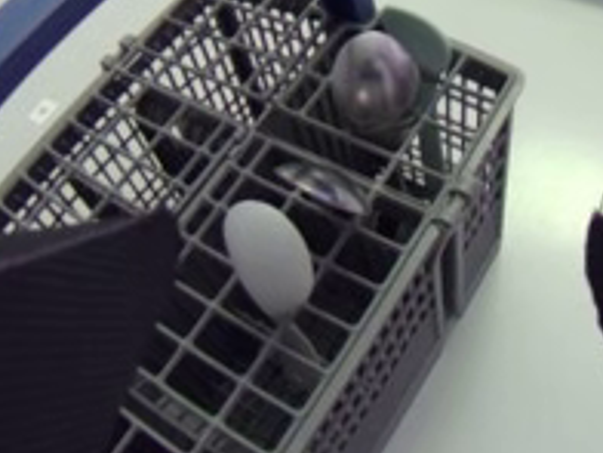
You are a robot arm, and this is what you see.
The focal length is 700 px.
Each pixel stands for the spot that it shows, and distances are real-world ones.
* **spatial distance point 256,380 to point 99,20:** 36 cm.
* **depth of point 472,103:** 23 cm.
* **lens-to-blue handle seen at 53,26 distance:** 14 cm.
